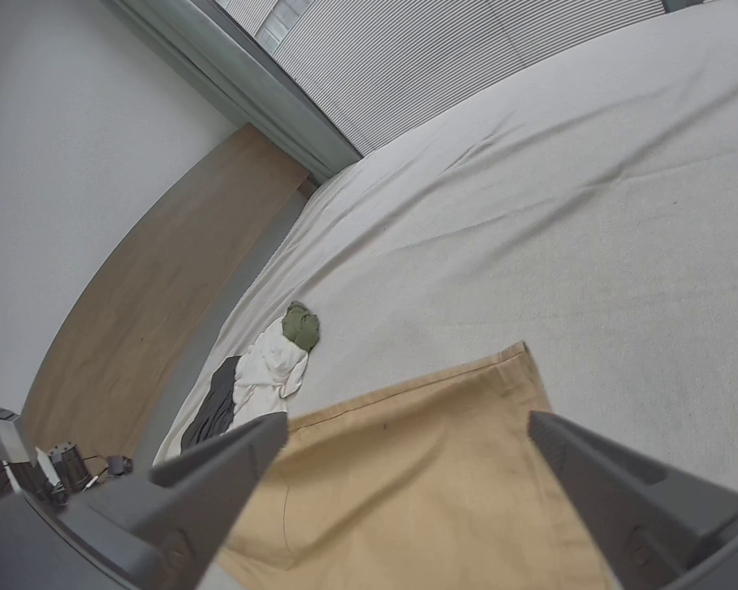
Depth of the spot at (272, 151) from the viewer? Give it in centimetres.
roughly 118.5 cm
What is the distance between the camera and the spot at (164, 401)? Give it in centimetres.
roughly 80.2 cm
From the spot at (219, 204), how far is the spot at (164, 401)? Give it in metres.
roughly 0.737 m
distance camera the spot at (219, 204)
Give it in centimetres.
roughly 101.8 cm
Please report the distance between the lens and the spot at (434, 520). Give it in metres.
roughly 0.177 m
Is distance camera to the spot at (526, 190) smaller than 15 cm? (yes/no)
no
